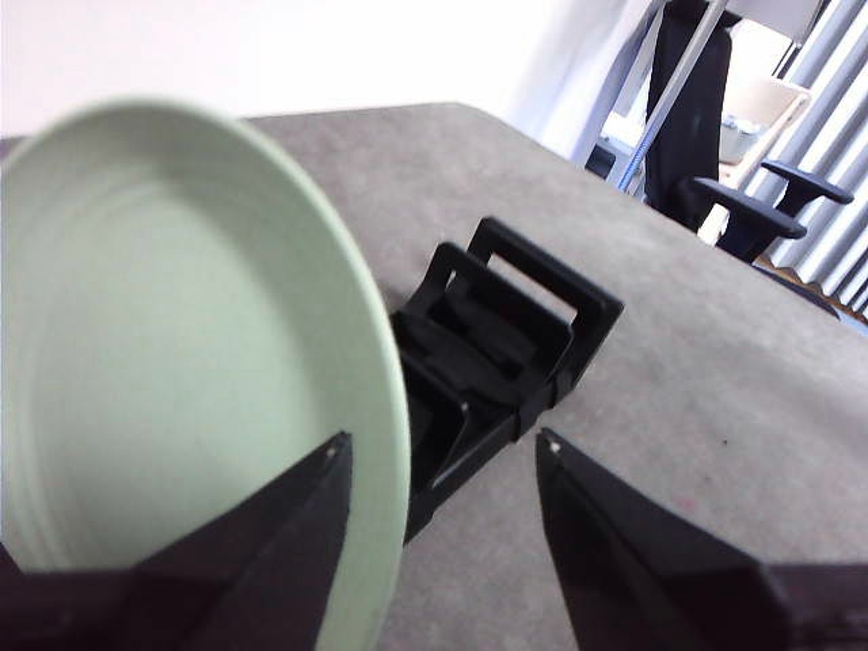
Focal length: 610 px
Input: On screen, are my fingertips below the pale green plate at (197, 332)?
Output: yes
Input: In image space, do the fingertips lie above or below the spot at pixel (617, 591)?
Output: above
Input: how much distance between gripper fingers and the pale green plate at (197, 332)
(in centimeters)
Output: 11
